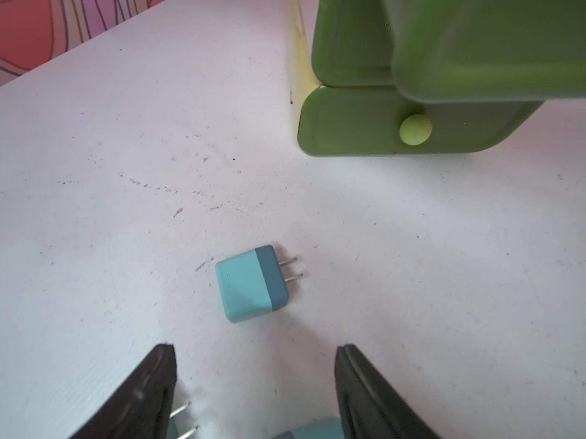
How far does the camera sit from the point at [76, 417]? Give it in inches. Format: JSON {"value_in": 5.5}
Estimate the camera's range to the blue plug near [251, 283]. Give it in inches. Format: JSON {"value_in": 6.8}
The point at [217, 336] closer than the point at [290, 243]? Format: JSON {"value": true}
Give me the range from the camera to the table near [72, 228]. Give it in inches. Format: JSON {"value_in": 7.7}
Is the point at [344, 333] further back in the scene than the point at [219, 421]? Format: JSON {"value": true}
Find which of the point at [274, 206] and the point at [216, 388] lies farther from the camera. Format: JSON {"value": "point at [274, 206]"}
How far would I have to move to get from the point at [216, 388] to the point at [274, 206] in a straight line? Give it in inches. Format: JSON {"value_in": 5.5}
